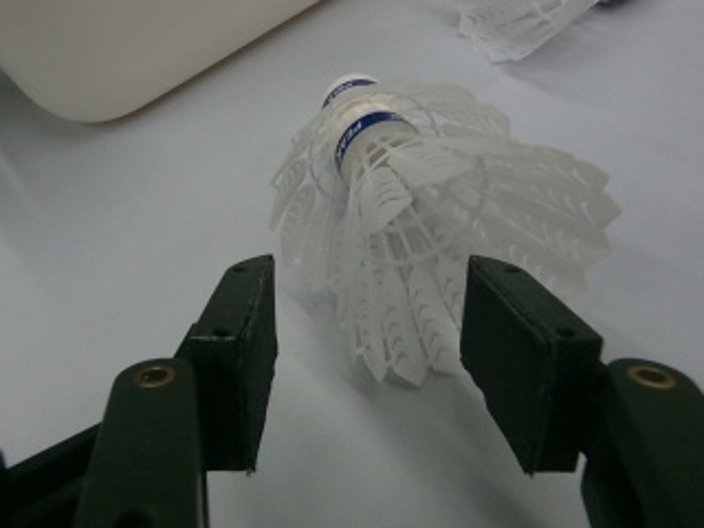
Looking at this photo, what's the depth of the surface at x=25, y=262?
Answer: 16.1 cm.
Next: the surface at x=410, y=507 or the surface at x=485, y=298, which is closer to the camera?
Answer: The surface at x=485, y=298.
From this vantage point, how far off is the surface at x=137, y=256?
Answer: 15.7 cm.
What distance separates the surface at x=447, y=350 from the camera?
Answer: 12.3 cm.
